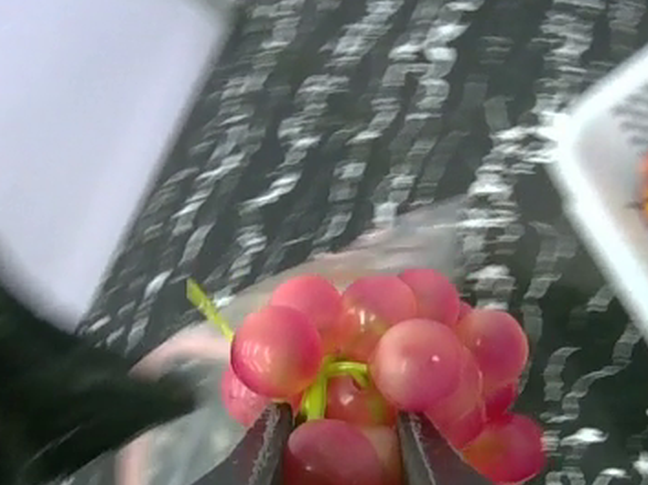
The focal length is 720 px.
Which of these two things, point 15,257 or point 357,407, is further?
point 15,257

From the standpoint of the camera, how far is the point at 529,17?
2.173 feet

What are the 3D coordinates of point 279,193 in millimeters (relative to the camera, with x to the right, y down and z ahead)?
(-47, -51, 770)

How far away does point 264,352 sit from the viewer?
5.14 inches

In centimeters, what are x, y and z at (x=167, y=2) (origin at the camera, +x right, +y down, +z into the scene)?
(-20.1, -30.7, 97.0)

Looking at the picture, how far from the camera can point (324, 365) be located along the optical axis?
0.447ft

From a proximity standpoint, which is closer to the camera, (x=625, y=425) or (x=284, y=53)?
(x=625, y=425)

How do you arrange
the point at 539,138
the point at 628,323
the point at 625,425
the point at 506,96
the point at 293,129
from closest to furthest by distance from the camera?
the point at 625,425
the point at 628,323
the point at 539,138
the point at 506,96
the point at 293,129

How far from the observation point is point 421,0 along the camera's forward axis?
2.514 feet

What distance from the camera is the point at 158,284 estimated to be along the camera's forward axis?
2.723 ft

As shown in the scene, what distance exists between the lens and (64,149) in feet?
2.96

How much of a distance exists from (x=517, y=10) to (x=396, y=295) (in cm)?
60.2

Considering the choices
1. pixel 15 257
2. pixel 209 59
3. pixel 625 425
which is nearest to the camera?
pixel 625 425

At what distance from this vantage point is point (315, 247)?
698mm

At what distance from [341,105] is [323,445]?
67.7 centimetres

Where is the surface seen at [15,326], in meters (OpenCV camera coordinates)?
(-0.111, 0.031, 0.260)

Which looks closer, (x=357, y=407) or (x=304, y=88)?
(x=357, y=407)

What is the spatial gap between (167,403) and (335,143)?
1.540 ft

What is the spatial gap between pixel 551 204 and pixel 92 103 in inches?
23.79

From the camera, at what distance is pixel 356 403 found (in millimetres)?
133

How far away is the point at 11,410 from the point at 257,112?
62.8 cm

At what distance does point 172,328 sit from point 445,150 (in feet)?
1.15

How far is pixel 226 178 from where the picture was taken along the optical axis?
0.84 metres
